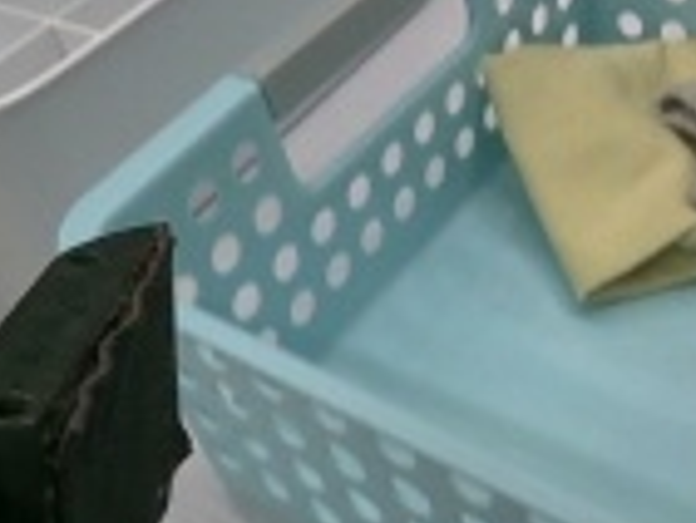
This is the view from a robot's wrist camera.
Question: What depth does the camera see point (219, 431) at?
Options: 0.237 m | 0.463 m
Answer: 0.237 m

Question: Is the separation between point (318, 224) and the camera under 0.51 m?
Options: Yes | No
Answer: Yes

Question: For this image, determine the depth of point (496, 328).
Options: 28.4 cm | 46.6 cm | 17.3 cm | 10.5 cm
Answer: 28.4 cm

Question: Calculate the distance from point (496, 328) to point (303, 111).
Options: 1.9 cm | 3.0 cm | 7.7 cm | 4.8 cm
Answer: 7.7 cm

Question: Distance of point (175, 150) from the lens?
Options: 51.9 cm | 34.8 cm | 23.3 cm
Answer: 23.3 cm

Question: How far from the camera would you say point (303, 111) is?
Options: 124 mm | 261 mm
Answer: 261 mm

